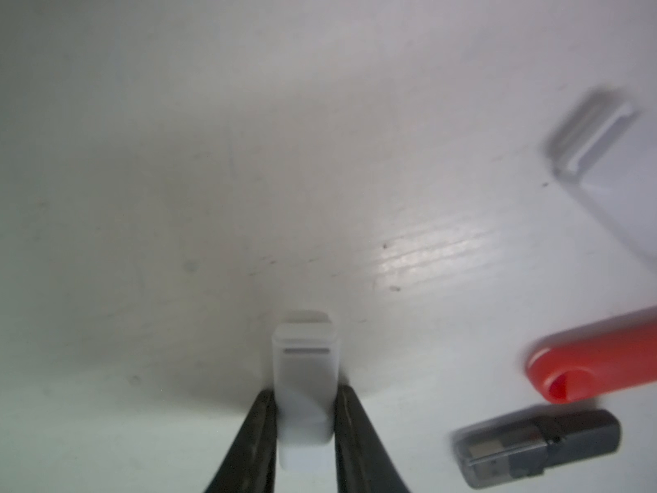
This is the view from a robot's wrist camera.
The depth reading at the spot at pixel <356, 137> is 5.5 cm.
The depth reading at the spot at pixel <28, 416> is 7.7 cm.
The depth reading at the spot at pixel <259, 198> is 5.8 cm.
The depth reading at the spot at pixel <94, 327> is 6.6 cm.
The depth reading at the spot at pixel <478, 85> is 5.4 cm.
